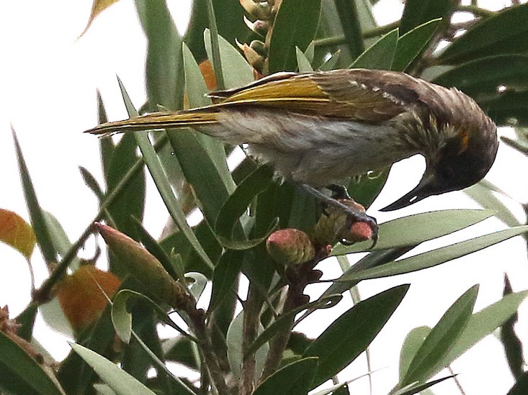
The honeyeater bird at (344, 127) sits 0.635 m from the camera.
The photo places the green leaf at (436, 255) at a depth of 0.454 m.
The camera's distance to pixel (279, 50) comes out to 0.484 m.
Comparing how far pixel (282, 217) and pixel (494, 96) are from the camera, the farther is pixel (494, 96).
